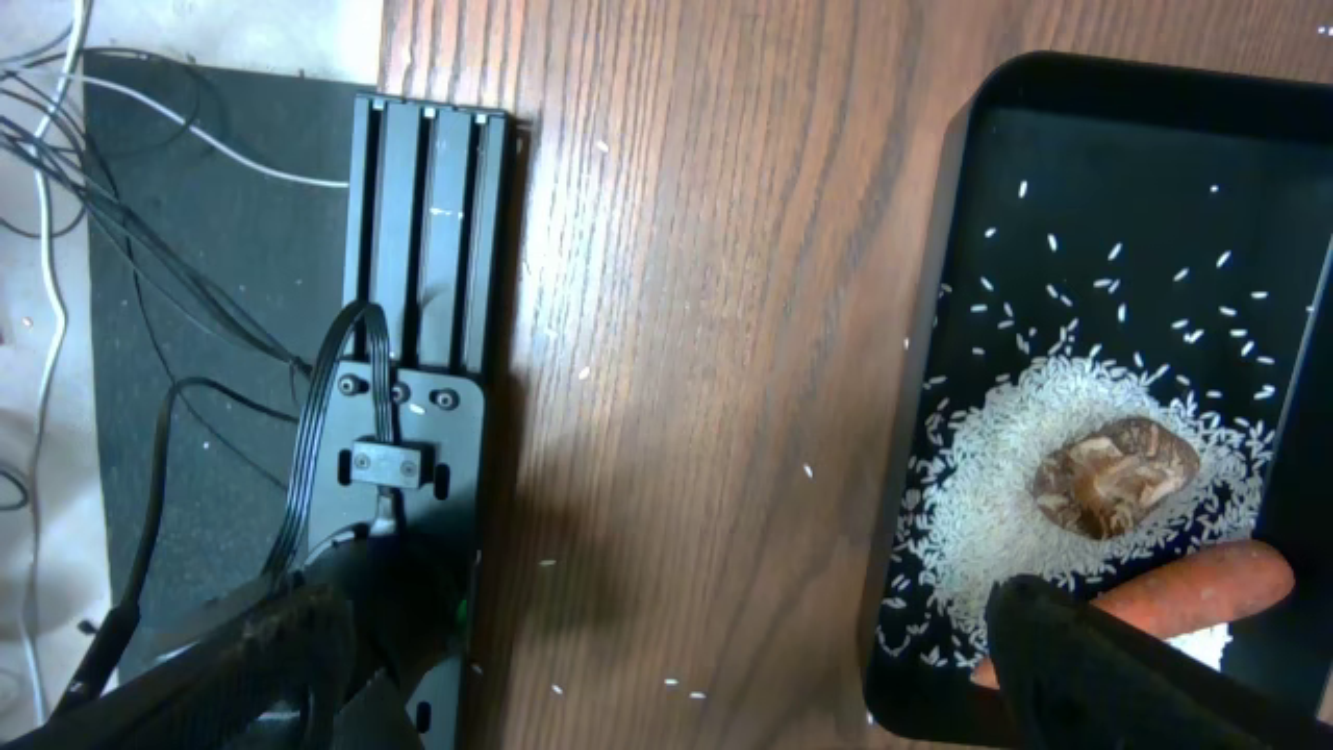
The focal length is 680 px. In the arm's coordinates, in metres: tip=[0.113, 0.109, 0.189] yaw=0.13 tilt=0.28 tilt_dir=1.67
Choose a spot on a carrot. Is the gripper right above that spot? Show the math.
Carrot: at (1215, 586)
Where the gripper would land: (667, 372)
Offset right in the picture ~ 0.229 m
Offset up in the picture ~ -0.083 m
Picture right, in the arm's axes = (cos(yaw), sin(yaw)) = (cos(0.13), sin(0.13)) = (0.992, 0.130)
Picture up, in the arm's axes = (-sin(yaw), cos(yaw)) = (-0.130, 0.992)
Move = offset right * picture right + offset up * picture up = 0.229 * (0.992, 0.130) + (-0.083) * (-0.130, 0.992) = (0.238, -0.053) m
New position = tip + move = (0.113, 0.109) + (0.238, -0.053) = (0.351, 0.056) m
Length of the move = sqrt(0.238**2 + (-0.053)**2) = 0.244 m
Lined up (within 0.02 m)? 0.244 >= 0.02, so no
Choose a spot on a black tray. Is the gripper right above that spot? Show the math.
Black tray: at (1173, 159)
Where the gripper would land: (667, 372)
Offset right in the picture ~ 0.205 m
Offset up in the picture ~ 0.090 m
Picture right, in the arm's axes = (cos(yaw), sin(yaw)) = (cos(0.13), sin(0.13)) = (0.992, 0.130)
Picture up, in the arm's axes = (-sin(yaw), cos(yaw)) = (-0.130, 0.992)
Move = offset right * picture right + offset up * picture up = 0.205 * (0.992, 0.130) + 0.090 * (-0.130, 0.992) = (0.192, 0.116) m
New position = tip + move = (0.113, 0.109) + (0.192, 0.116) = (0.305, 0.225) m
Length of the move = sqrt(0.192**2 + 0.116**2) = 0.224 m
Lined up (within 0.02 m)? 0.224 >= 0.02, so no
